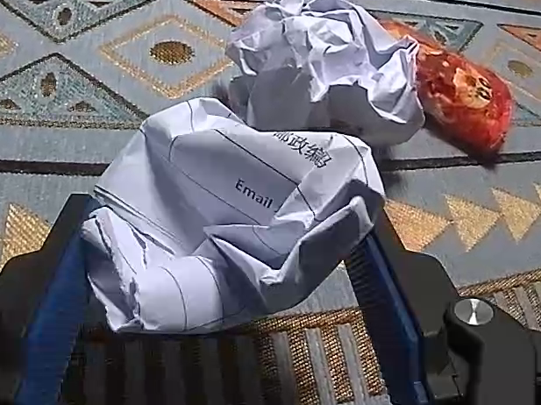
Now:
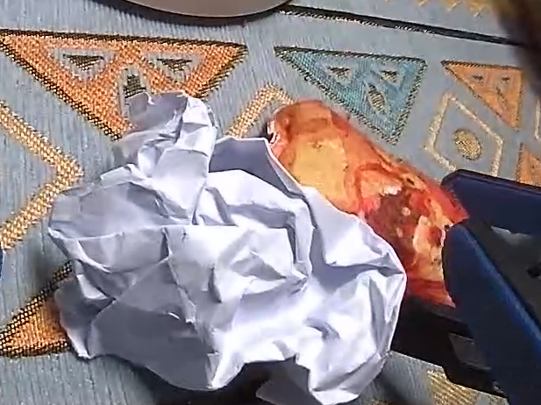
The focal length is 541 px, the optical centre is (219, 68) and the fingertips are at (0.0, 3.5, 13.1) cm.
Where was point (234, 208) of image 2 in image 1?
[319, 12]
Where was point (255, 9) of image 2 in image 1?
out of view
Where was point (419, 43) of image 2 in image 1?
[477, 13]
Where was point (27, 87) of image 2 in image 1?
[209, 20]
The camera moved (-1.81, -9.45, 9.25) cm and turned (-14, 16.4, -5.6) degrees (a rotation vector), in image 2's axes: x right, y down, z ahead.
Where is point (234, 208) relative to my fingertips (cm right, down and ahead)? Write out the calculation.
Match in image 1: (319, 12)
Lens distortion: small
Without the rotation = (319, 12) rotated by (14, -16.4, 5.6) degrees = (175, -124)
Parallax in y = -124 − 208 = -332 px
Pixels from centre = -124 − 68 = -192 px
Depth = (focal length × move down − pixels from centre × move ahead) ÷ parallax = (541 × (-9.45) − (-192) × 9.25) ÷ (-332) = (-5112.45 − (-1776)) ÷ (-332) = -3336.45 ÷ (-332) = 10.0 cm
Right of the camera = (x − centre x) × depth ÷ focal length = (234 − 219) × 10.0 ÷ 541 = 0.3 cm
Down from the camera = (y − centre y) × depth ÷ focal length = (208 − 68) × 10.0 ÷ 541 = 2.6 cm
Offset = (right, down, depth) − fingertips = (0.3, 2.6, 10.0) − (0.0, 3.5, 13.1) = (0.3, -0.9, -3.1) cm
Between the fingers? maybe
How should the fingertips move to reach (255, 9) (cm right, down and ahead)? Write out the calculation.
Match in image 1: out of view, so can't triangulate
Depth by eye ≈ 19.5 cm
Right of the camera = (x − centre x) × depth ÷ focal length = (255 − 219) × 19.5 ÷ 541 = 1.3 cm
Down from the camera = (y − centre y) × depth ÷ focal length = (9 − 68) × 19.5 ÷ 541 = -2.1 cm
Offset = (right, down, depth) − fingertips = (1.3, -2.1, 19.5) − (0.0, 3.5, 13.1) = (1.3, -5.6, 6.4) cm
Between the fingers? no
